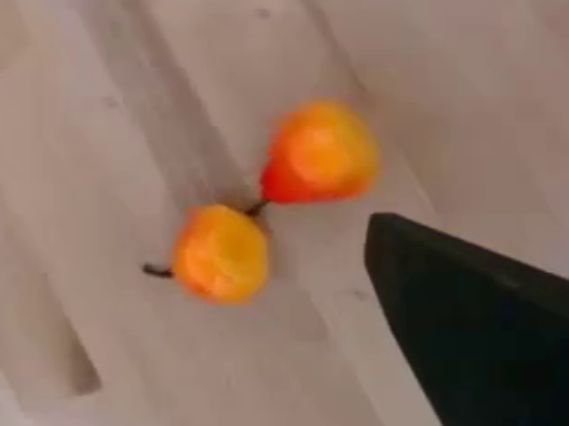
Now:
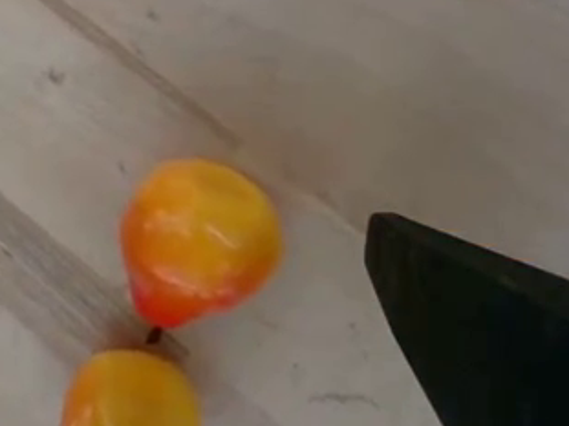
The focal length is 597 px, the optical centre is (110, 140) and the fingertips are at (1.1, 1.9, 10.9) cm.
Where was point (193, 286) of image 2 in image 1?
[312, 178]
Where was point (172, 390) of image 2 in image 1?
[254, 247]
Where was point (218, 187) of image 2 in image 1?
[351, 126]
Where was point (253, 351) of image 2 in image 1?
[315, 246]
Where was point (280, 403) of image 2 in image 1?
[321, 291]
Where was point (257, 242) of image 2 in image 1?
[358, 170]
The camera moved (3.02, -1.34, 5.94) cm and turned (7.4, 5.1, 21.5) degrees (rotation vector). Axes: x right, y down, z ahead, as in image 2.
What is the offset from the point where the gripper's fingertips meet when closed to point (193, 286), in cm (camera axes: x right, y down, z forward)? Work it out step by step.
Match in image 1: (312, 178)
Lens distortion: small
Corrected for the turn = (312, 178) rotated by (-7.4, -5.1, -21.5) degrees = (271, 186)
Disparity in y = 186 - 286 = -100 px
Pixels from centre = 186 - 140 = 46 px
Depth = (focal length * move down - pixels from centre * move ahead) / disparity = (597 * (-1.34) - 46 * 5.94) / (-100) = (-799.98 - 273.24) / (-100) = -1073.22 / (-100) = 10.7 cm
Right of the camera = (x - centre x) * depth / focal length = (193 - 110) * 10.7 / 597 = 1.5 cm
Down from the camera = (y - centre y) * depth / focal length = (286 - 140) * 10.7 / 597 = 2.6 cm
Offset = (right, down, depth) - fingertips = (1.5, 2.6, 10.7) - (1.1, 1.9, 10.9) = (0.4, 0.7, -0.2) cm
Would closing now pinch that exact spot? yes
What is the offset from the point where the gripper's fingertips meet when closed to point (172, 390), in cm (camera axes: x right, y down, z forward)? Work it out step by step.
Match in image 1: (254, 247)
Lens distortion: small
Corrected for the turn = (254, 247) rotated by (-7.4, -5.1, -21.5) degrees = (246, 272)
Disparity in y = 272 - 390 = -118 px
Pixels from centre = 272 - 140 = 132 px
Depth = (focal length * move down - pixels from centre * move ahead) / disparity = (597 * (-1.34) - 132 * 5.94) / (-118) = (-799.98 - 784.08) / (-118) = -1584.06 / (-118) = 13.4 cm
Right of the camera = (x - centre x) * depth / focal length = (172 - 110) * 13.4 / 597 = 1.4 cm
Down from the camera = (y - centre y) * depth / focal length = (390 - 140) * 13.4 / 597 = 5.6 cm
Offset = (right, down, depth) - fingertips = (1.4, 5.6, 13.4) - (1.1, 1.9, 10.9) = (0.3, 3.7, 2.5) cm
Would closing now pinch that exact spot? no
